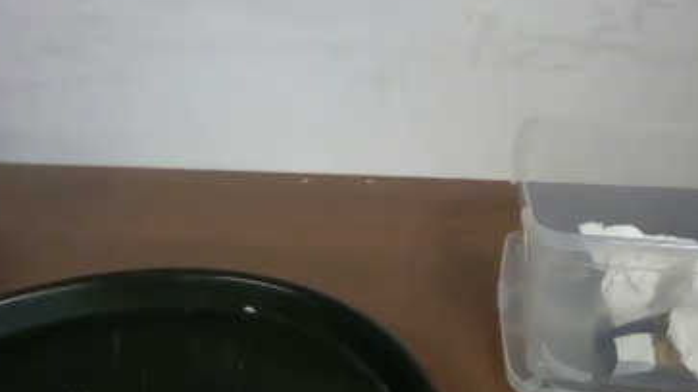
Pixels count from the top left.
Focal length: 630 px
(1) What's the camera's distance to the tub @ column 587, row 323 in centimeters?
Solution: 30.6 cm
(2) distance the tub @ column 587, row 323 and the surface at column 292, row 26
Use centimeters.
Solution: 39.3 cm
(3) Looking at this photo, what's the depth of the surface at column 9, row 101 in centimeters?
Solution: 66.8 cm
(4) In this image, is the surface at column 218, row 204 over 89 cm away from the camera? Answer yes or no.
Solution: No
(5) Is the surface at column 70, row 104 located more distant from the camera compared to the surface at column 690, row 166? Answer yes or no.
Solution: Yes
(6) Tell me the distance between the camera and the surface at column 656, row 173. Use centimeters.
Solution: 44.1 cm
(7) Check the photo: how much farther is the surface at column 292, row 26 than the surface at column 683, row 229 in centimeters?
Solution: 13.2 cm
